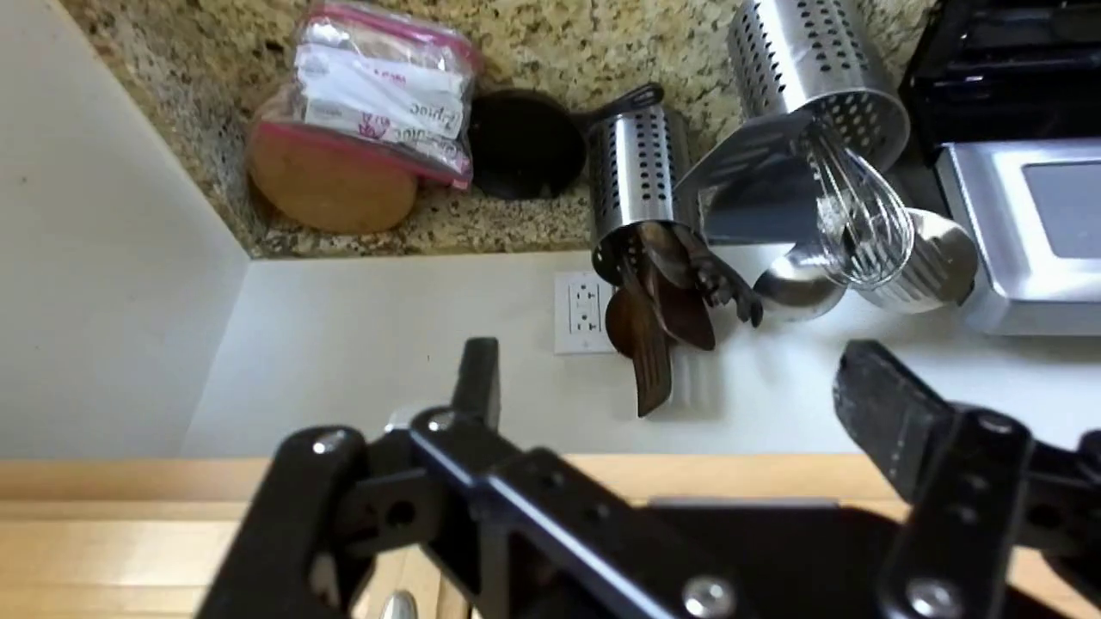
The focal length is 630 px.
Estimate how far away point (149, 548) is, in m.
0.27
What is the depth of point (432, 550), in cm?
11.5
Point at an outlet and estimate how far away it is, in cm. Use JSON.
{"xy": [583, 314], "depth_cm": 70.4}
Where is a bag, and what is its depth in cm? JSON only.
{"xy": [378, 100], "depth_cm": 60.6}
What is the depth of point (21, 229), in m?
0.48
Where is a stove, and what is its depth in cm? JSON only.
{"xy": [1033, 205], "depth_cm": 55.5}
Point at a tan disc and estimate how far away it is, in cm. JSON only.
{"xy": [332, 200], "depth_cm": 71.6}
